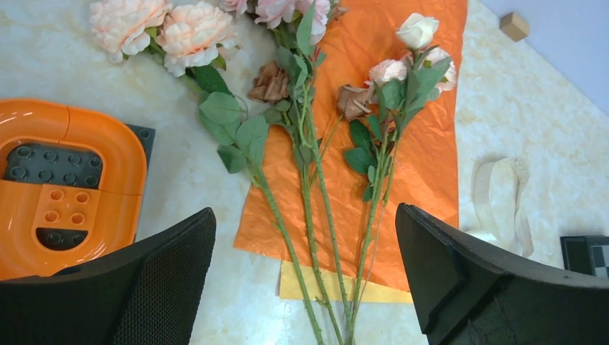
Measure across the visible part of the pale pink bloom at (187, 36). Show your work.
Physical span ≈ 6.6 cm
Opposite edges: (162, 47), (232, 19)
Span in pixels = √((232 - 162)² + (47 - 19)²) = 75 px
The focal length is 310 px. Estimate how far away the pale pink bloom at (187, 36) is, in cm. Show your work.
Depth = focal length × physical span / span in pixels = 310 × 6.6 / 75 = 27.3 cm
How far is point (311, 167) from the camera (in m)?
0.354
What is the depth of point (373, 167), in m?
0.385
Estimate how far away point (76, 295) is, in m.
0.060
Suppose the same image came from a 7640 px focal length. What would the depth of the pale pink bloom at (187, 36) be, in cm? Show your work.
Depth = focal length × physical span / span in pixels = 7640 × 6.6 / 75 = 672.3 cm
